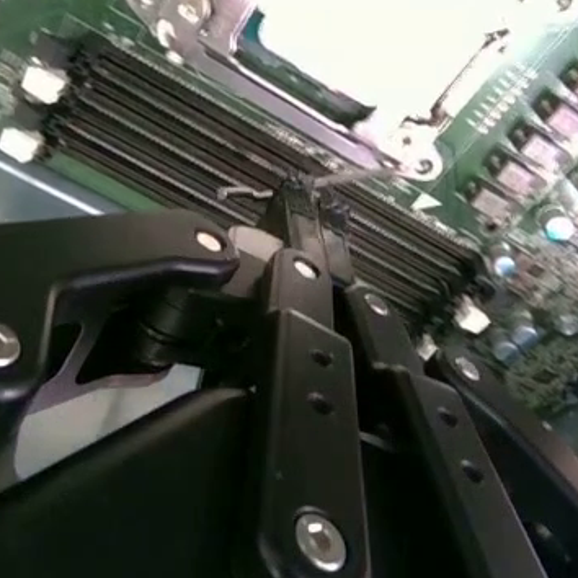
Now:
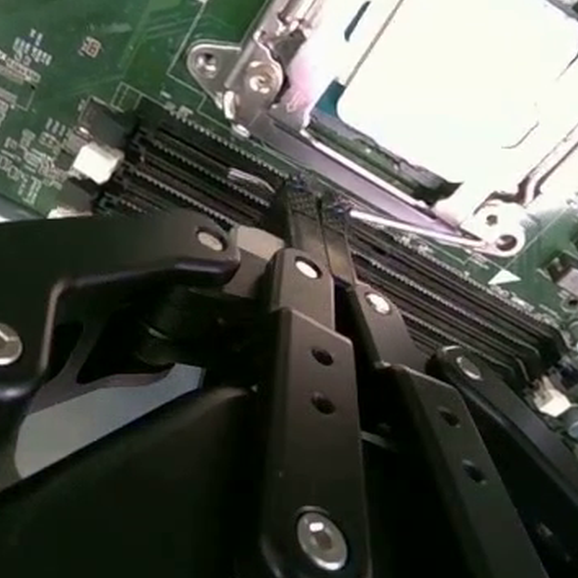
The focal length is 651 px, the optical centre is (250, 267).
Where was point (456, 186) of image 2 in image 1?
[371, 110]
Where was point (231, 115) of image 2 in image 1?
[165, 43]
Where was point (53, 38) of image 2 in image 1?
out of view
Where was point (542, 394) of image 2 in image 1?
[463, 311]
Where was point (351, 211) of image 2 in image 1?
[281, 135]
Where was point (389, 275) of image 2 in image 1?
hidden
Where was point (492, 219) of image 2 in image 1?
[406, 141]
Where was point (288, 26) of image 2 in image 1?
out of view
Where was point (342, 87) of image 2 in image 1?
[262, 15]
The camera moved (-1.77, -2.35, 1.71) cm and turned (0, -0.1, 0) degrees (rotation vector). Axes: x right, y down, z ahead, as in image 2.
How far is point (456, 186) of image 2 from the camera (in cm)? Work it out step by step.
In image 1: (371, 110)
Lens distortion: small
With the camera's turn undone = (371, 110) rotated by (0, 0.1, 0) degrees = (372, 110)
Shift in x = 372 - 456 = -84 px
Pixels from centre = 372 - 250 = 122 px
Depth = (focal length × move right - pixels from centre × move ahead) / shift = (651 × (-1.77) - 122 × 1.71) / (-84) = (-1152.27 - 208.62) / (-84) = -1360.89 / (-84) = 16.2 cm
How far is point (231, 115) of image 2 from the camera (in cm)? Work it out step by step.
In image 1: (165, 43)
Lens distortion: small
With the camera's turn undone = (165, 43) rotated by (0, 0.1, 0) degrees = (166, 43)
Shift in y = 43 - 115 = -72 px
Pixels from centre = 43 - 267 = -224 px
Depth = (focal length × move down - pixels from centre × move ahead) / shift = (651 × (-2.35) - (-224) × 1.71) / (-72) = (-1529.85 - (-383.04)) / (-72) = -1146.81 / (-72) = 15.9 cm
